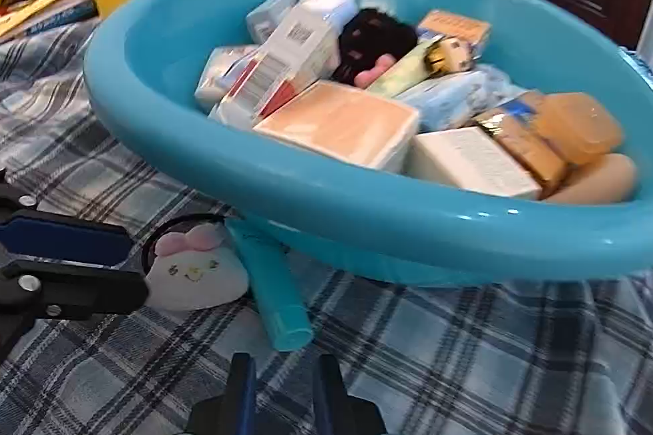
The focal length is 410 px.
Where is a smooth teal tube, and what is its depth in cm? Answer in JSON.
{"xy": [280, 307], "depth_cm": 16.6}
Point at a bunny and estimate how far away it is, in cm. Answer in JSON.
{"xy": [195, 270], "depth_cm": 17.1}
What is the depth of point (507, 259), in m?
0.083
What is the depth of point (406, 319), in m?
0.178
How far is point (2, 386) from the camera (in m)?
0.159
